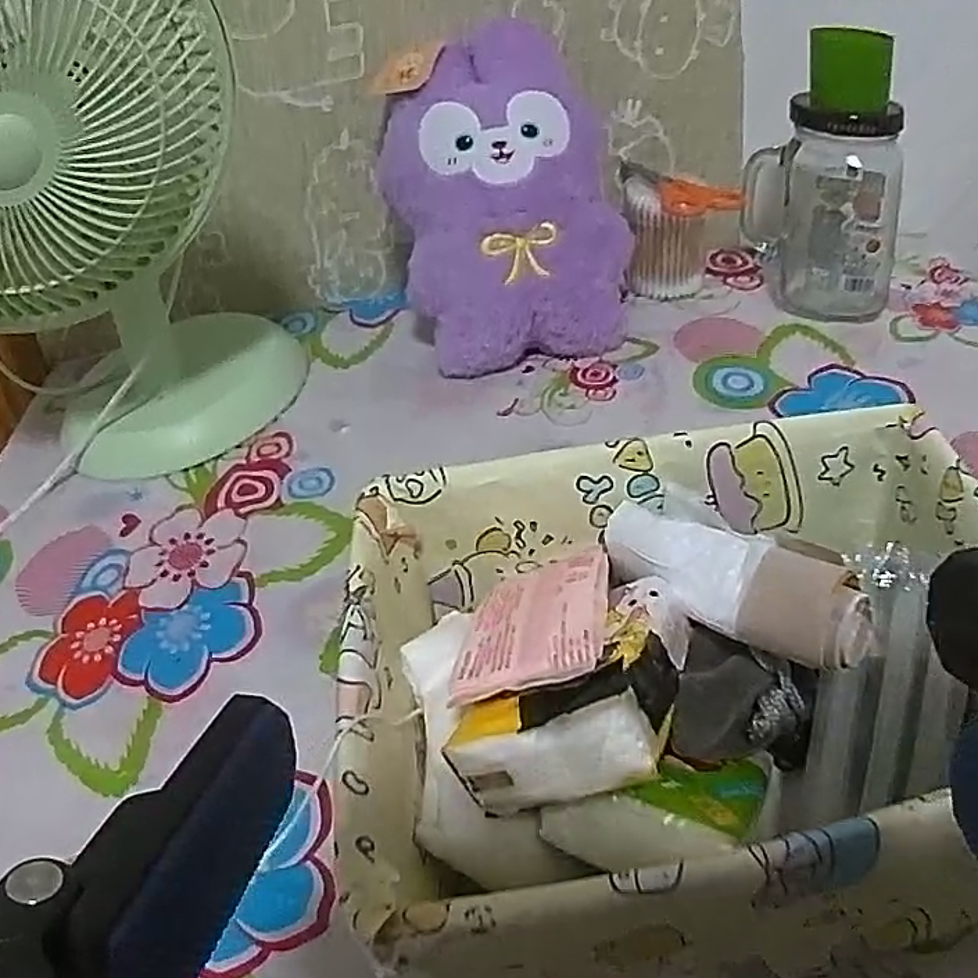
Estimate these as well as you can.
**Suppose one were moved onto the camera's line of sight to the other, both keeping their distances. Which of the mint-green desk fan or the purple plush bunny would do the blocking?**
the mint-green desk fan

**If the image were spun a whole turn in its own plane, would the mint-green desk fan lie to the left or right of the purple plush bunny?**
left

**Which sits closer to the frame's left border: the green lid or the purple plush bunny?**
the purple plush bunny

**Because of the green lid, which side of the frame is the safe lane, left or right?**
left

